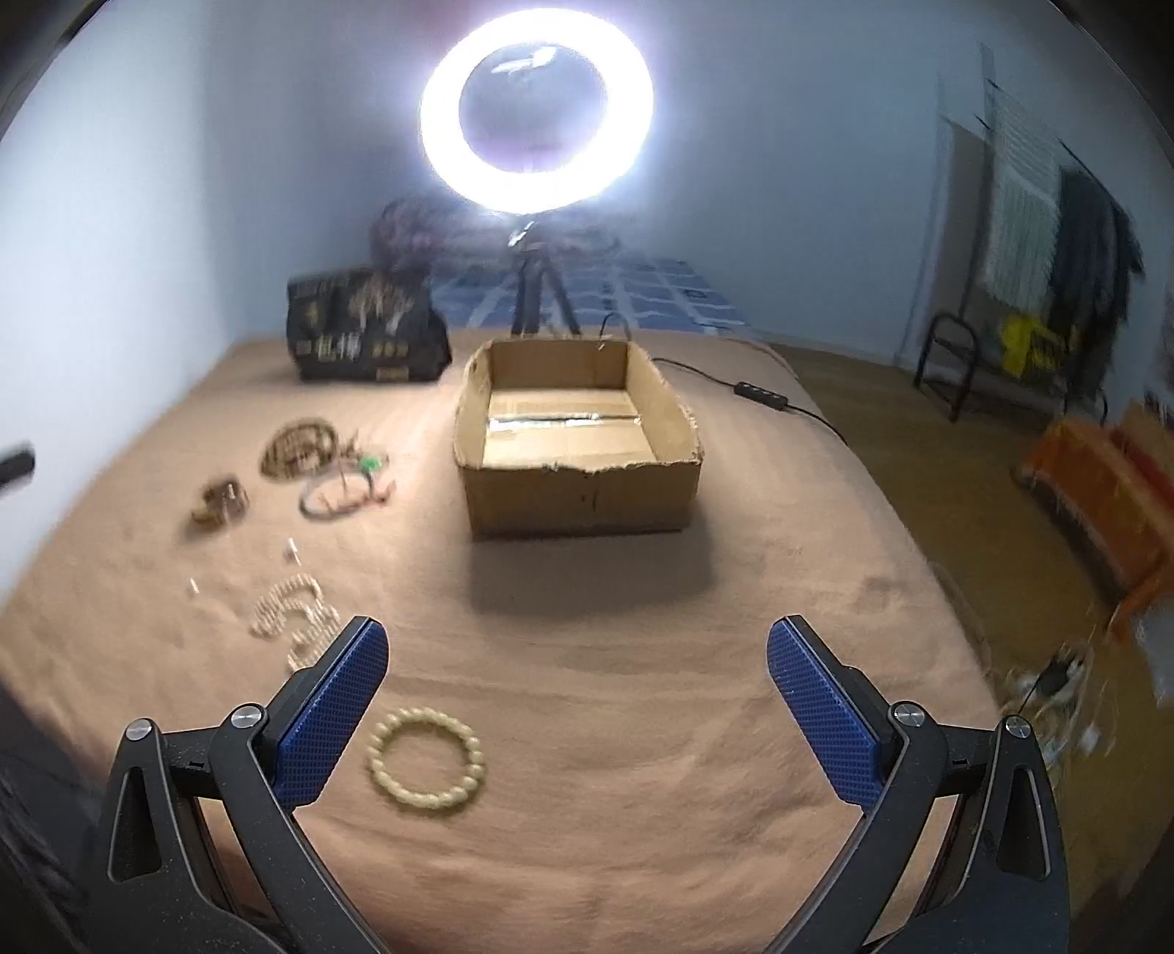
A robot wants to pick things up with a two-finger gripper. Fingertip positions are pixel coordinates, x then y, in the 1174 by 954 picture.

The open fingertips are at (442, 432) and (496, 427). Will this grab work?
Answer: Yes

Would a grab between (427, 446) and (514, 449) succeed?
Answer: No

